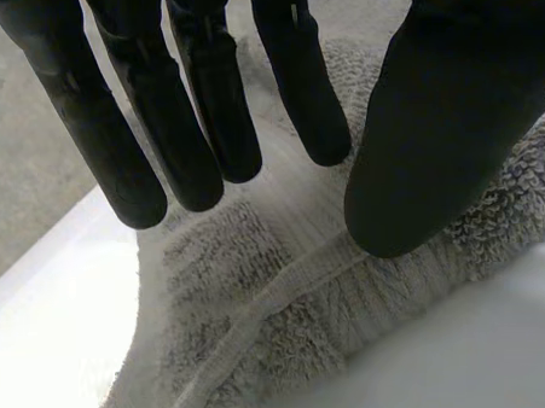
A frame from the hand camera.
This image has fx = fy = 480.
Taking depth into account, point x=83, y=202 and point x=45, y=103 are 0.12 m apart.
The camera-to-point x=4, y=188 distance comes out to 0.55 m.
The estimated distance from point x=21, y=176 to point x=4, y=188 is 0.02 m.
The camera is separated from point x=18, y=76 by 0.54 m.
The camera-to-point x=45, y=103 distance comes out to 0.56 m.
